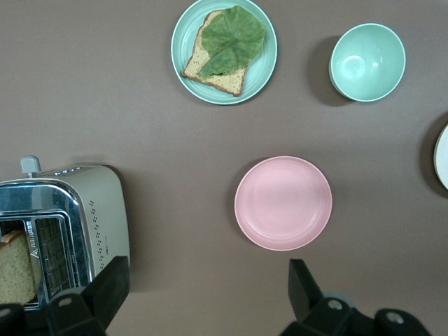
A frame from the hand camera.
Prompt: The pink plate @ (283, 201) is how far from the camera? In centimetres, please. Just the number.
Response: 57.1

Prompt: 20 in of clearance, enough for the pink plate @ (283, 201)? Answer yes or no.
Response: Yes

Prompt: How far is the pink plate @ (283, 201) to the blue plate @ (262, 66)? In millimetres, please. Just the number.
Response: 274

